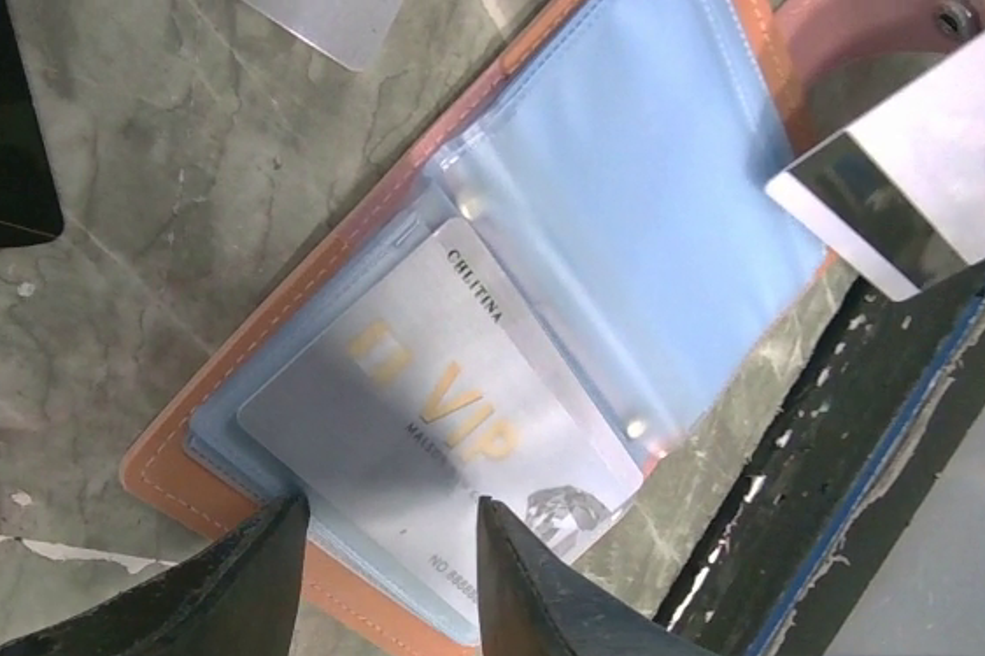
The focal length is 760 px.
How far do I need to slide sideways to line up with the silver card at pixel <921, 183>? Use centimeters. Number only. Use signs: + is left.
-11.8

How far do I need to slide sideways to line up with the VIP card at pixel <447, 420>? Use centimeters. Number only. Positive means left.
-1.2

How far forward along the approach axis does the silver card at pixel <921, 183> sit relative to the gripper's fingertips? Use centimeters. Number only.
6.8

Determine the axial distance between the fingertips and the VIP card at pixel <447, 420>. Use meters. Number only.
0.016

